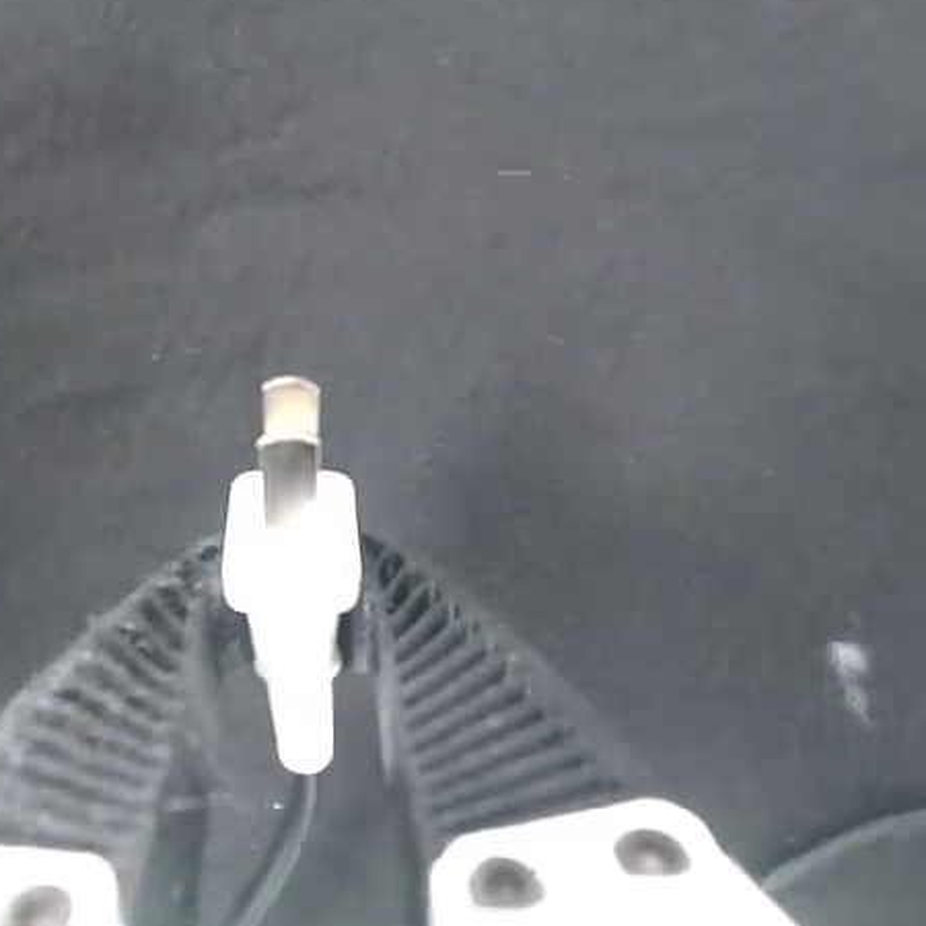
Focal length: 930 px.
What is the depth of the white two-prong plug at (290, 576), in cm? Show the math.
Actual size ≈ 1.7 cm
Opposite edges: (223, 576), (361, 576)
Size in pixels = 361 - 223 = 138 px
Distance from the camera = focal length * actual size / size in pixels = 930 * 1.7 / 138 = 11.5 cm
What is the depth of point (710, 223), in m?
0.18
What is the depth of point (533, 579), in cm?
17.3
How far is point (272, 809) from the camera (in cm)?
17.1
